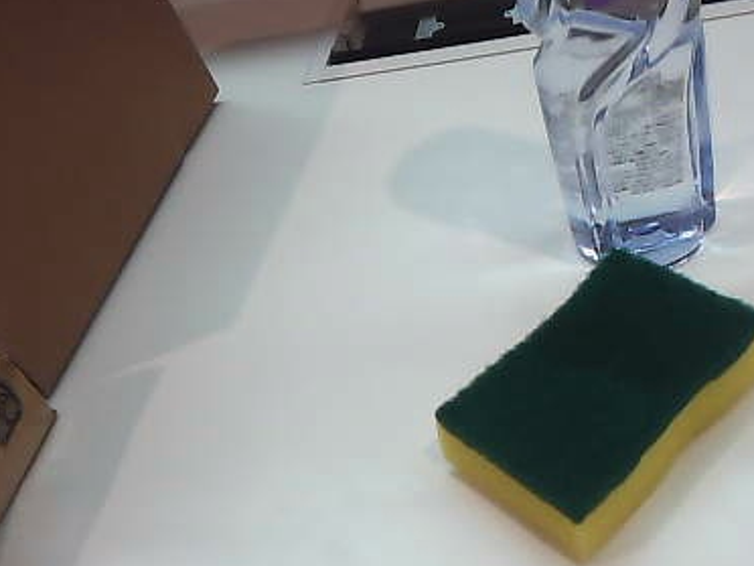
Please work out how wide the sponge is. approximately 0.068 m
Find the distance between the box at (21,84) and the camera. approximately 0.408 m
What depth would a depth sensor at the camera report for the sponge? approximately 0.309 m
How long does the sponge measure from end to end? approximately 0.106 m
